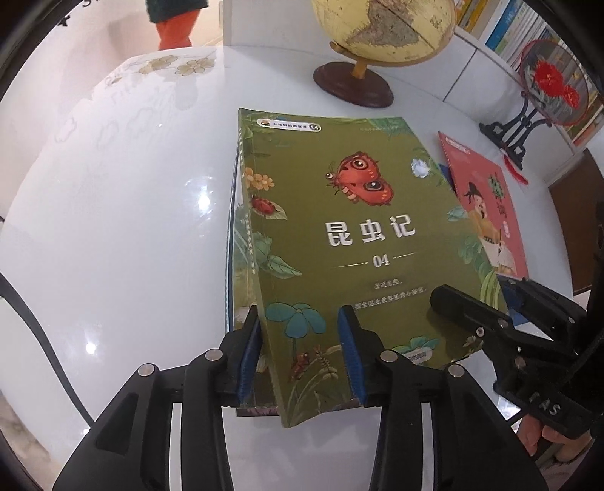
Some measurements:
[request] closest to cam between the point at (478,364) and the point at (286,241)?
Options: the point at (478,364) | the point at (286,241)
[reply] the point at (286,241)
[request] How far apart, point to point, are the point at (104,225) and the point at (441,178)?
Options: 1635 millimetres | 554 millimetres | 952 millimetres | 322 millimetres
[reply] 322 millimetres
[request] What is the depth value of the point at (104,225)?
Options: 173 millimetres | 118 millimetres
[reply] 173 millimetres
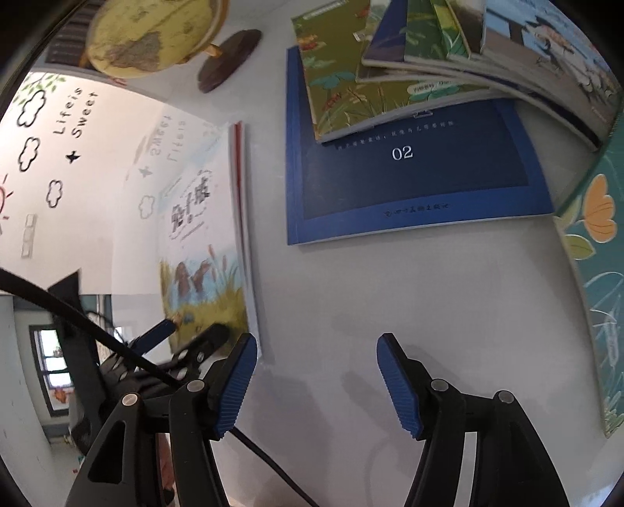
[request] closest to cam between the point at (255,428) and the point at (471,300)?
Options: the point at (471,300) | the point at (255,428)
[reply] the point at (471,300)
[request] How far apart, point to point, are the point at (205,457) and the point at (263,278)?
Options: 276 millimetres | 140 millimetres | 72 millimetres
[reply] 140 millimetres
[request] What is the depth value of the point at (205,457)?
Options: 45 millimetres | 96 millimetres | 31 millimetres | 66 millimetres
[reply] 45 millimetres
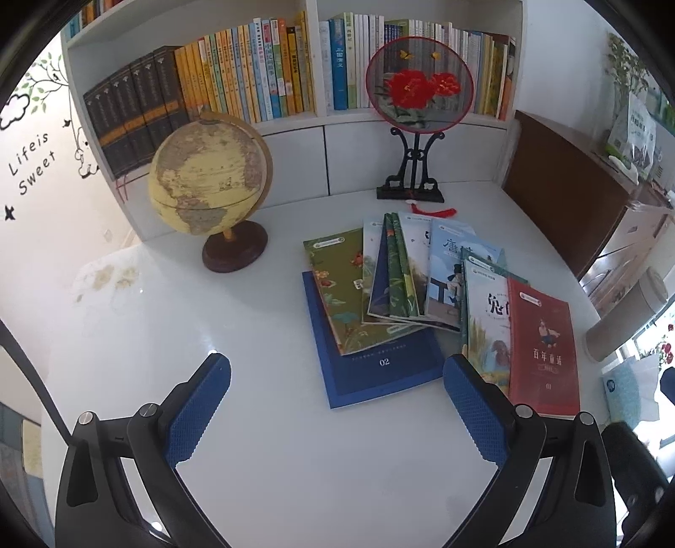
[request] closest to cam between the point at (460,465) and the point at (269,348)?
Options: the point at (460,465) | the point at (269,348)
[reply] the point at (460,465)
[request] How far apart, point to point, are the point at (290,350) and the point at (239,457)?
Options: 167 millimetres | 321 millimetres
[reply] 167 millimetres
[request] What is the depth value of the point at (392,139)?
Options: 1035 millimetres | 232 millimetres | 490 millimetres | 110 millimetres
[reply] 490 millimetres
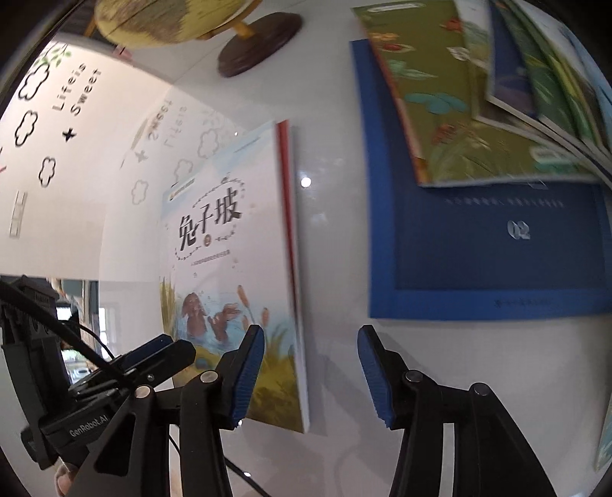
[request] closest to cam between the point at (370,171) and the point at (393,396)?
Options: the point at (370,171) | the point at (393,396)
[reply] the point at (393,396)
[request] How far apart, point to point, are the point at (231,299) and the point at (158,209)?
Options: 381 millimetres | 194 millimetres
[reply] 194 millimetres
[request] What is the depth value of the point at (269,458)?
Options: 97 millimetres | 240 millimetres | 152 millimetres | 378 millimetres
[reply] 152 millimetres
